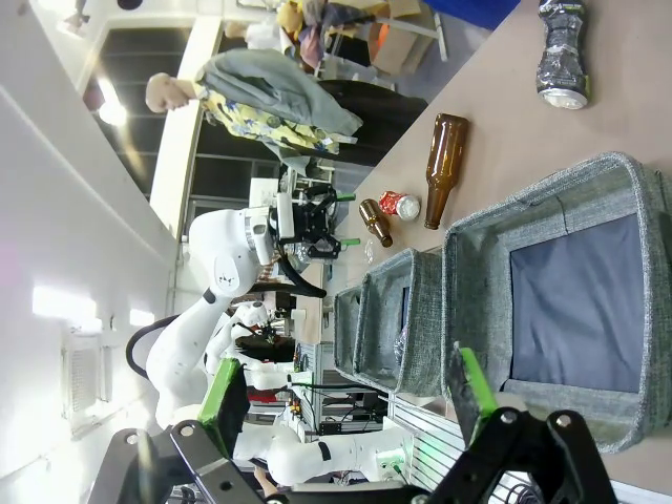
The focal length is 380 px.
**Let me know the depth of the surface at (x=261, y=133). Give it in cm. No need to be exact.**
145 centimetres.

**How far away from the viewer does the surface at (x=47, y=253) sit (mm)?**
2026 millimetres.

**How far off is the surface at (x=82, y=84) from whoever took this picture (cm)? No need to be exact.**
336 centimetres.

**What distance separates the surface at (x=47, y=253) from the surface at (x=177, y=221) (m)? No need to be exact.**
3.13 metres.

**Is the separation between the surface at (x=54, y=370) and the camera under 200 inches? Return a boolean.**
True

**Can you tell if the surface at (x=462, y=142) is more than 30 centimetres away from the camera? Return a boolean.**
True

